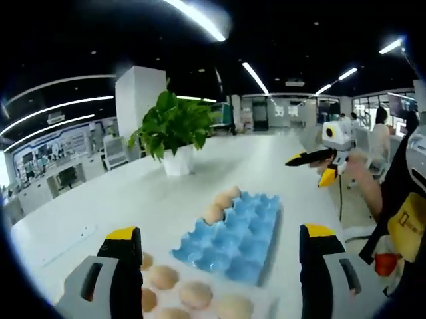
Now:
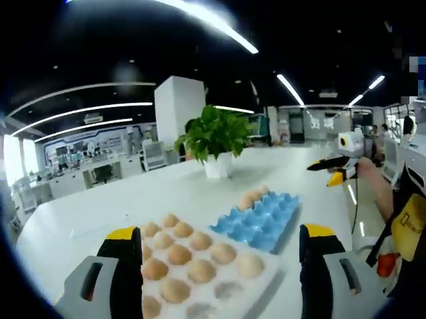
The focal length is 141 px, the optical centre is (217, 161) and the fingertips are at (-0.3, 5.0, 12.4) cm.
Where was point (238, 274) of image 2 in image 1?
out of view
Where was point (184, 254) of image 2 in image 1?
[146, 294]
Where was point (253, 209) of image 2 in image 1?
[224, 220]
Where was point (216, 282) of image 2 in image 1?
out of view
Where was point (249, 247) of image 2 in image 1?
[228, 280]
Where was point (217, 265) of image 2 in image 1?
[190, 311]
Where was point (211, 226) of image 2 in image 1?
[173, 251]
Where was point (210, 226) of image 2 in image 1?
[172, 251]
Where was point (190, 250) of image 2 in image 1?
[152, 289]
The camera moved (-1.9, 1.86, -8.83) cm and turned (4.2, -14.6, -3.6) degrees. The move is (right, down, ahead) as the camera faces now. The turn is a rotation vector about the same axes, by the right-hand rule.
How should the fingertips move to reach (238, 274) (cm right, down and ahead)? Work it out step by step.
Same point in image 1: out of view, so can't triangulate
Depth ≈ 15.2 cm
Right of the camera ≈ 2.9 cm
Down from the camera ≈ 15.9 cm
Offset = (right, down, depth) - fingertips = (2.9, 15.9, 15.2) - (-0.3, 5.0, 12.4) = (3.2, 10.9, 2.8) cm
Between the fingers? no
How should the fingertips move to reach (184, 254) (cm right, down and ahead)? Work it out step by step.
Same point in image 1: (146, 294)
Lens distortion: too large to triangulate
Depth ≈ 18.8 cm
Right of the camera ≈ -5.4 cm
Down from the camera ≈ 14.9 cm
Offset = (right, down, depth) - fingertips = (-5.4, 14.9, 18.8) - (-0.3, 5.0, 12.4) = (-5.1, 9.9, 6.4) cm
Between the fingers? no
